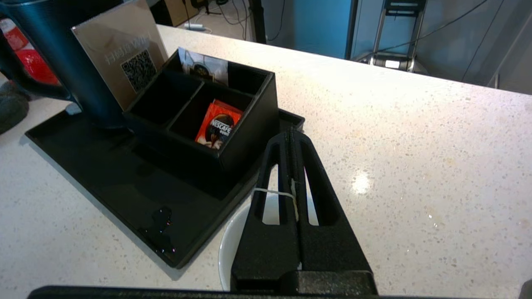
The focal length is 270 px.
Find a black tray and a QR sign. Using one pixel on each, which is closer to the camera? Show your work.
Black tray: pixel (165, 199), depth ≈ 32.2 cm
QR sign: pixel (139, 67), depth ≈ 36.9 cm
Comparison: 32.2 < 36.9
Answer: black tray
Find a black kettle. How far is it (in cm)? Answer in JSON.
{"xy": [45, 18], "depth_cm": 29.6}
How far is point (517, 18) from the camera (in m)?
1.034
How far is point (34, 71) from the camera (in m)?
0.476
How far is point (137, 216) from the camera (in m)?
0.309
